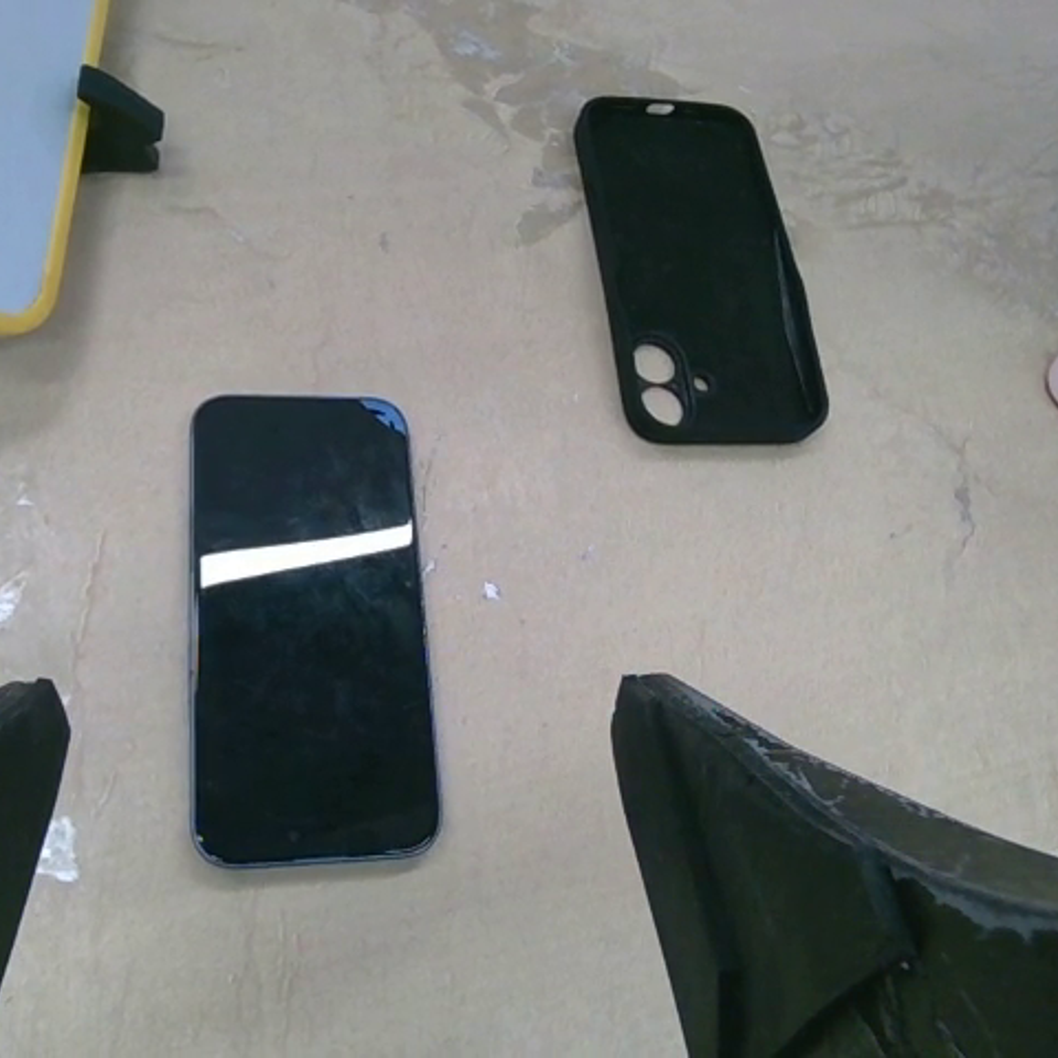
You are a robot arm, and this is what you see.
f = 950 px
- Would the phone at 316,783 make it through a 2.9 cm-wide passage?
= no
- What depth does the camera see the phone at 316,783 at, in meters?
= 0.269
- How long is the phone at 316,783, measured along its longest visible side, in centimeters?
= 14.4
